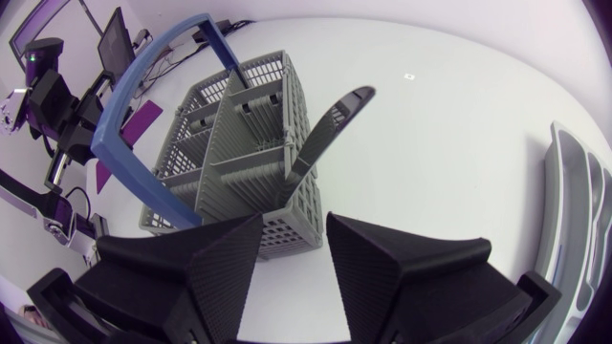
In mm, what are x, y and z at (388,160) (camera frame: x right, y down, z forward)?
(114, -1, 255)

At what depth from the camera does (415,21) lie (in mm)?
447

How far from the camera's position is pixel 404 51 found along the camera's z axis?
0.381 metres

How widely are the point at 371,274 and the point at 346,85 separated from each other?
346 mm

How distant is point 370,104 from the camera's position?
1.042 feet

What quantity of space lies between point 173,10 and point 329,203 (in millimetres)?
1702

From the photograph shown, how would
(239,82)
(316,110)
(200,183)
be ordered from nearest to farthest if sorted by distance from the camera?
(200,183) → (239,82) → (316,110)

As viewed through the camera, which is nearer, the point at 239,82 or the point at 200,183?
the point at 200,183

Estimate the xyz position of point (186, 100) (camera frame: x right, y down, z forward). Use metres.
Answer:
(-0.155, -0.085, 0.271)

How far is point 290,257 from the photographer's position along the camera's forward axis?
0.223 metres

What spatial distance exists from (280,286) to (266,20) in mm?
950

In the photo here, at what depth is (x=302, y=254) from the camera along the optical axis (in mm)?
220

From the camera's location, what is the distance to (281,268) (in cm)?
21.8

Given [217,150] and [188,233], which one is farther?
[217,150]

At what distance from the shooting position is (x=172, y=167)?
0.724 feet

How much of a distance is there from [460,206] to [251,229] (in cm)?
22.4

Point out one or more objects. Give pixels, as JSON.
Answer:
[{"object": "cutlery handle", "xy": [330, 129]}]

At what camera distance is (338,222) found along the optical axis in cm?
10.5
